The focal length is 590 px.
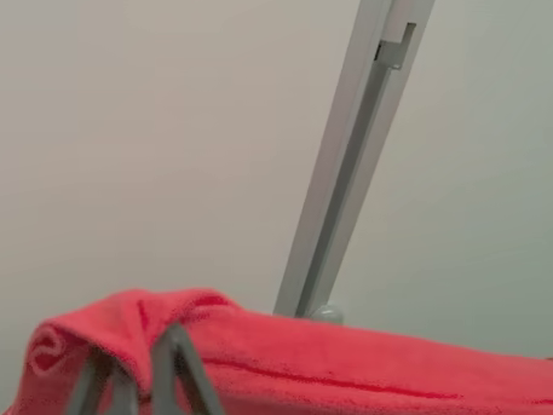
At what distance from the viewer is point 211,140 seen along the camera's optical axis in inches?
17.71

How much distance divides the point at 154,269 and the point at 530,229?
398 mm

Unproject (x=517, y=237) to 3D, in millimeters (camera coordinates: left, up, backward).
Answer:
(-239, -34, -656)

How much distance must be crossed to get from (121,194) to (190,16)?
0.129 metres

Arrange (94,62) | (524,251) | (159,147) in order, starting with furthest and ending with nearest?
(524,251) → (159,147) → (94,62)

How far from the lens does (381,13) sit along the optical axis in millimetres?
469

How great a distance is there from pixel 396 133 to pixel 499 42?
0.113 meters

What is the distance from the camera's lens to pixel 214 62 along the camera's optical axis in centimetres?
42.8

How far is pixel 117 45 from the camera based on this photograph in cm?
39.0

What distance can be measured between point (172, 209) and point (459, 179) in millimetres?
278

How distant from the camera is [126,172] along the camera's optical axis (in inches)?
16.82

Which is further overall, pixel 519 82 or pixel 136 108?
pixel 519 82

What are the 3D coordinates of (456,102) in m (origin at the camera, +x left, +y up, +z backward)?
(-0.147, 0.085, -0.550)

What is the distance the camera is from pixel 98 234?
17.11 inches

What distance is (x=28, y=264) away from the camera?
41.6 cm

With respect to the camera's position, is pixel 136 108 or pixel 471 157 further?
pixel 471 157

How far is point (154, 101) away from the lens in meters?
0.417
